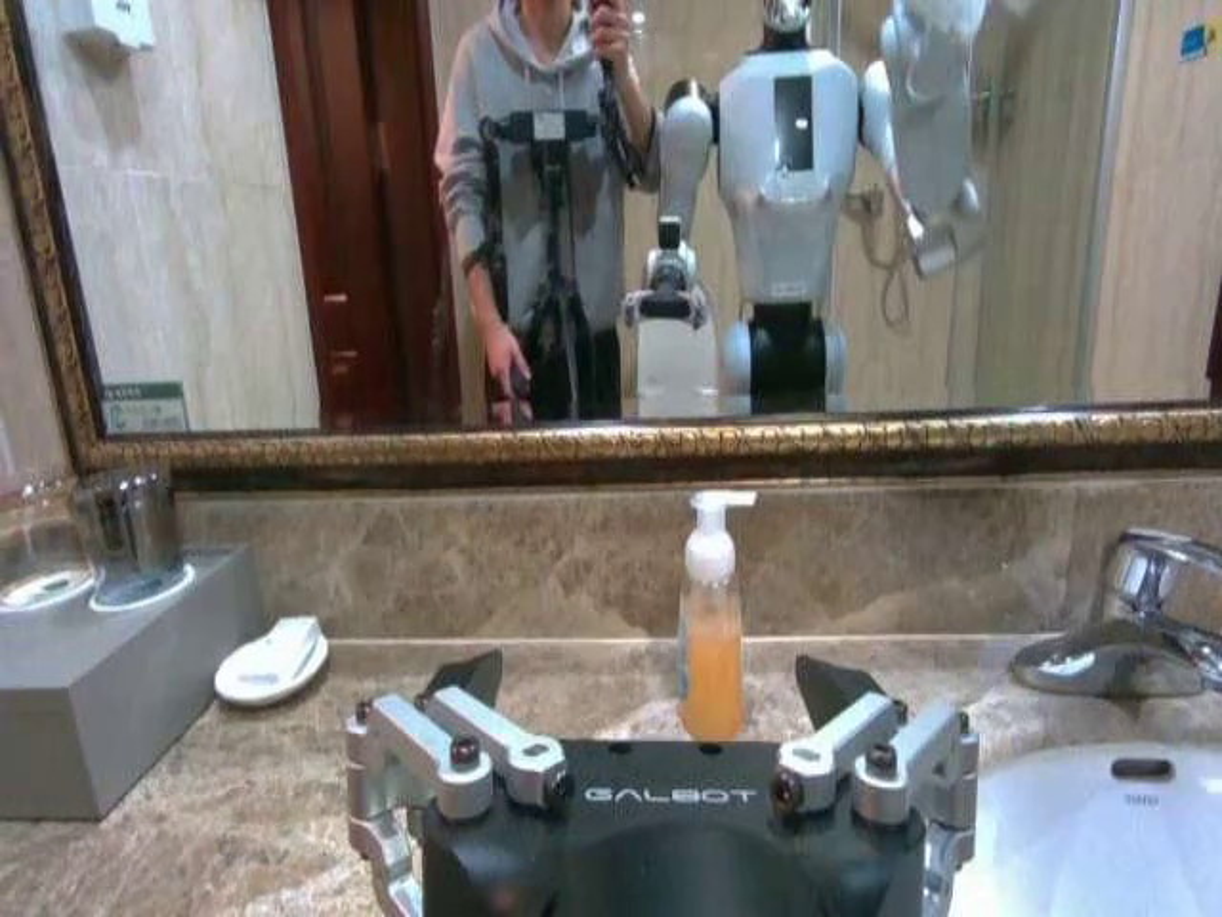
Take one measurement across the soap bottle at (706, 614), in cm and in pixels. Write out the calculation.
Actual size ≈ 4.0 cm
Edges: (681, 613), (740, 616)
Size in the image = sqrt((740 - 681)^2 + (616 - 613)^2) = 59 px
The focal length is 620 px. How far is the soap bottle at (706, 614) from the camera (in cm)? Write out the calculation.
Distance = focal length * actual size / size in the image = 620 * 4.0 / 59 = 42.0 cm
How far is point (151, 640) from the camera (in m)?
0.426
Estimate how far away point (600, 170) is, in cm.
119.7
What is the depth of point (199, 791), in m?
0.401
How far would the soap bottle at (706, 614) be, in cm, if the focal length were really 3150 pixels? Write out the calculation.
Distance = focal length * actual size / size in the image = 3150 * 4.0 / 59 = 213.6 cm
